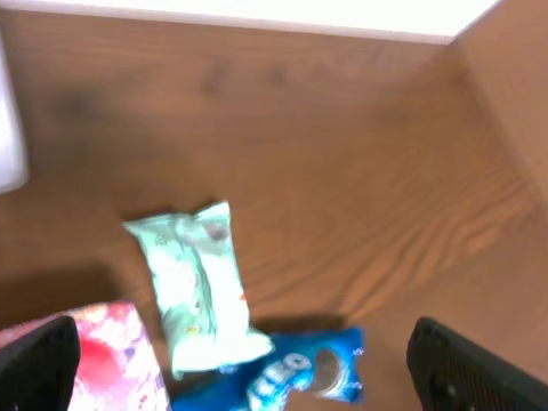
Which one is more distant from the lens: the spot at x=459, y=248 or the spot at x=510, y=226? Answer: spot at x=510, y=226
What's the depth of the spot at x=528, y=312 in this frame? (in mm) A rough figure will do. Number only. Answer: 497
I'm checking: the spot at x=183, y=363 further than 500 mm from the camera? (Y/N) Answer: N
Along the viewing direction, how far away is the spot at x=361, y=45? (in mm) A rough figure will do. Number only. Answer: 524
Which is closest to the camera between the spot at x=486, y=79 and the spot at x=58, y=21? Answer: spot at x=58, y=21
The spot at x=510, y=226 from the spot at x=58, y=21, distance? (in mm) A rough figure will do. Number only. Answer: 604
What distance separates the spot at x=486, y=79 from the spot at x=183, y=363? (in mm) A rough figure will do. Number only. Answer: 668
